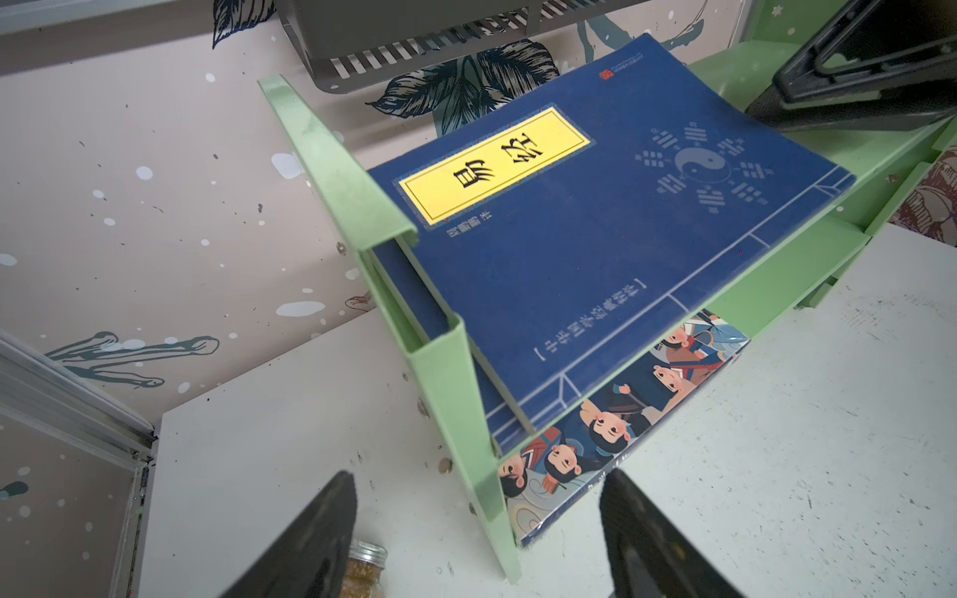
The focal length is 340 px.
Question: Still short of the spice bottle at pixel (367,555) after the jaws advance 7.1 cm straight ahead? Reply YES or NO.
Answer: YES.

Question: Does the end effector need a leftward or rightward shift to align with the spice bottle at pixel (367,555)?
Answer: Going by the photo, left.

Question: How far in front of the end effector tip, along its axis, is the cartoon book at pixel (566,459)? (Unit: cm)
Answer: 9.5 cm.

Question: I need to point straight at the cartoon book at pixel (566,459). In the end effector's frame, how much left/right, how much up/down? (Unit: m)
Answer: The in-plane displacement from the gripper axis to the cartoon book at pixel (566,459) amounts to 0.063 m to the right and 0.111 m down.

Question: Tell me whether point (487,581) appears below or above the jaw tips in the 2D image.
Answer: In the 2D image, point (487,581) is below the jaw tips.

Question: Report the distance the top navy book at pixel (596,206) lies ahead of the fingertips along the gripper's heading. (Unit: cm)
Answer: 9.6 cm.

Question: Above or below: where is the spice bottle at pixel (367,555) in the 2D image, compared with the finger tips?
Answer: The spice bottle at pixel (367,555) appears below the finger tips in the 2D image.

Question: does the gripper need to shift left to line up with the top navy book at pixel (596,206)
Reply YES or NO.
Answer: NO.

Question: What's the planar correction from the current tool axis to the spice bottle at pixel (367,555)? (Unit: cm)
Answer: Aligning the claw with the spice bottle at pixel (367,555) in the gripper frame takes 9.5 cm to the left and 24.3 cm down.

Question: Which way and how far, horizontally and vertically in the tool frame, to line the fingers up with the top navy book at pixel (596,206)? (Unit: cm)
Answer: The gripper should go 5.8 cm to the right and 5.0 cm up.

